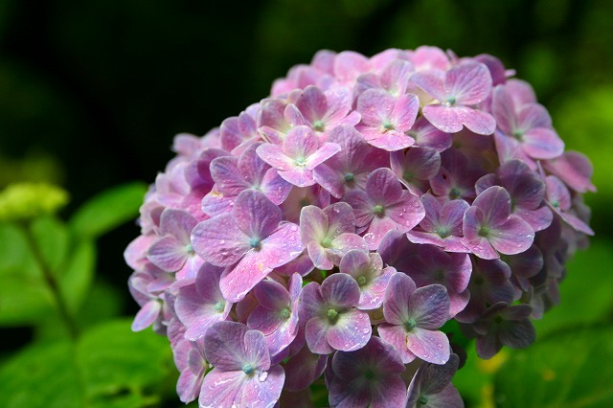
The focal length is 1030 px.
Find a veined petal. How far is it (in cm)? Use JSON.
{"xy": [219, 240], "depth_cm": 31.9}
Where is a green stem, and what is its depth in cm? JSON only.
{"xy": [52, 284], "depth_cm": 47.4}
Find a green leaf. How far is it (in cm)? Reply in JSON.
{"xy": [123, 361], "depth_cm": 43.3}
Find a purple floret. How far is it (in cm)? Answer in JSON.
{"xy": [246, 242], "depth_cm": 31.8}
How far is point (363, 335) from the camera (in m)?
0.30
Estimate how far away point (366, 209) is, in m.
0.32
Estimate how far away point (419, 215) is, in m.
0.32
